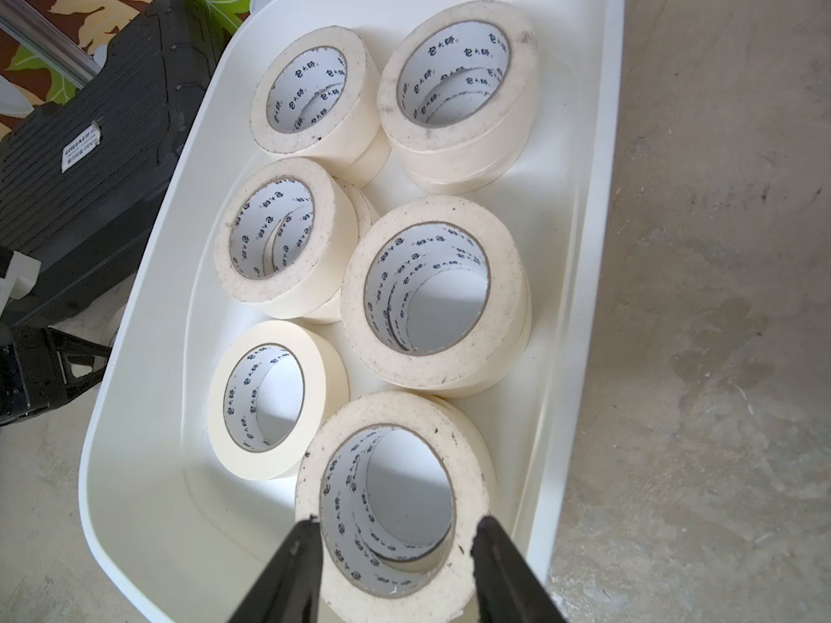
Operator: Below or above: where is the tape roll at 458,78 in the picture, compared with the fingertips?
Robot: Above.
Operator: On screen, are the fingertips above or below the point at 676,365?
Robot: Below.
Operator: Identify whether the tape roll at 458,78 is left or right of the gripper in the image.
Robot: Right.
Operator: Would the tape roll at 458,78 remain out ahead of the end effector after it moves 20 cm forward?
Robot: Yep.
